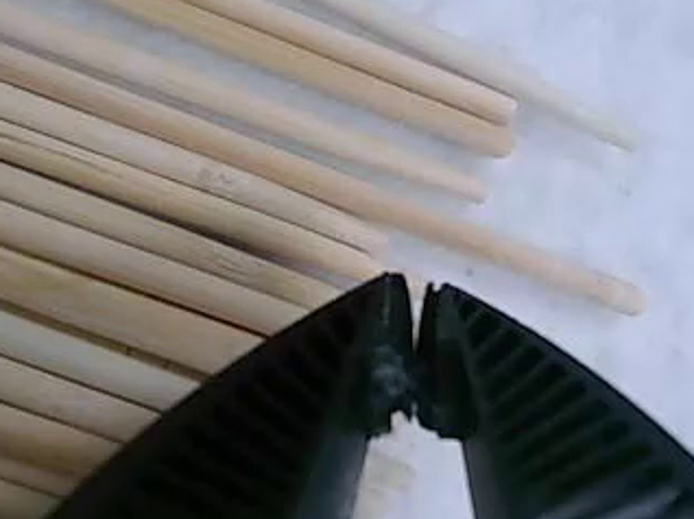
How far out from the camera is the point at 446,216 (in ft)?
0.567

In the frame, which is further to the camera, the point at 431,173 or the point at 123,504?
the point at 431,173

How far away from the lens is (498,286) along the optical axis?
175 millimetres

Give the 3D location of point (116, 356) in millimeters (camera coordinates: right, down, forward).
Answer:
(-35, 15, 160)

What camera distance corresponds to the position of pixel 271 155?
0.169 meters

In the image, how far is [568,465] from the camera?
0.093m

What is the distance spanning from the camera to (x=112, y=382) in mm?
159

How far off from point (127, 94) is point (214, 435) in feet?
0.265

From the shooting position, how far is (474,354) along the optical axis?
0.114m

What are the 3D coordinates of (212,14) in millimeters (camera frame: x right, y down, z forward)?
(-23, -42, 169)

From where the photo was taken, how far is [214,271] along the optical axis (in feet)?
0.540

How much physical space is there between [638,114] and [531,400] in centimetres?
9.9

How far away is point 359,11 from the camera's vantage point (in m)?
0.174

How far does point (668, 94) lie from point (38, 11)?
4.58 inches

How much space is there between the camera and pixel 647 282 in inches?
7.11

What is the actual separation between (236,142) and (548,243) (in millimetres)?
58

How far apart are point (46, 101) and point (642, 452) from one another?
0.367ft

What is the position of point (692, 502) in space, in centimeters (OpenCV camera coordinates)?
(3.0, 2.1, 8.7)

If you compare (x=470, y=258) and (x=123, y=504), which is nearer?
(x=123, y=504)

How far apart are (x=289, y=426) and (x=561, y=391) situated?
0.029 metres
